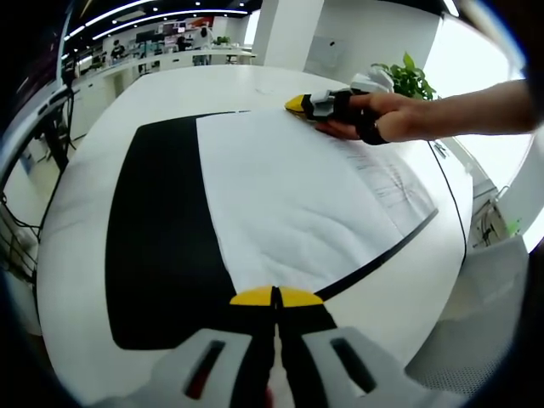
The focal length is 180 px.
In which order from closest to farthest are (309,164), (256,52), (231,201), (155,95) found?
(231,201), (309,164), (155,95), (256,52)

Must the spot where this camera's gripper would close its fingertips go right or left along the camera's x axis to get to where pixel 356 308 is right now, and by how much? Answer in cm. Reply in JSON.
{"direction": "right", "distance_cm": 6.6}

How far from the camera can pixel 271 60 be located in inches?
81.00

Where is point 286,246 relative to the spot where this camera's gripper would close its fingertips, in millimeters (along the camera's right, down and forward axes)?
(6, -24, 28)

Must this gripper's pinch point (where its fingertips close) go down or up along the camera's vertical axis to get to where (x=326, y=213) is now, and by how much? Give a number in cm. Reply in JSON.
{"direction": "up", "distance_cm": 4.9}

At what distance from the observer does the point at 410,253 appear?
16.6 cm

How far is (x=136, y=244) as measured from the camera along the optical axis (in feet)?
0.384

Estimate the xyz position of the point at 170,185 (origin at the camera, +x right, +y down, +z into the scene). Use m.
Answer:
(-0.107, -0.019, 0.163)

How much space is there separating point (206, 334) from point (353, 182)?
0.219m

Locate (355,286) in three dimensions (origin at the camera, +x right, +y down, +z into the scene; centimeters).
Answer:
(7.2, 7.2, 13.3)

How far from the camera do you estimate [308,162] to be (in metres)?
0.221

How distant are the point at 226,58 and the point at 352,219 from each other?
17.290 feet

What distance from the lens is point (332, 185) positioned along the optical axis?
20.0 centimetres

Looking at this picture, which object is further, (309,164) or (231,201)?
(309,164)

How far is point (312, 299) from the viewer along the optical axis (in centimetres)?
9.2

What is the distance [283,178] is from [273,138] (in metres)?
0.084

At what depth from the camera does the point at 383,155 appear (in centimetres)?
29.2

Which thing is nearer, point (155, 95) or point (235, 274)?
point (235, 274)

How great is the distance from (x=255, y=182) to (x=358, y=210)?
116 mm

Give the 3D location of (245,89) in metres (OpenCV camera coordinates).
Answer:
(-0.077, -0.308, 0.406)

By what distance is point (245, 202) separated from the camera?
166mm

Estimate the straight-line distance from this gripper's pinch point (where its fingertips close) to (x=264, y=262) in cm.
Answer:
2.4

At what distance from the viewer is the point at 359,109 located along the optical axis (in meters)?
0.217

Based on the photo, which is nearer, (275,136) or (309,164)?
(309,164)

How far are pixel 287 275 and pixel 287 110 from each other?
30.5cm

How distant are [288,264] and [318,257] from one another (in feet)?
0.088

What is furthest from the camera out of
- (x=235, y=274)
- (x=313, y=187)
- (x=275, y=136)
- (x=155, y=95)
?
(x=155, y=95)
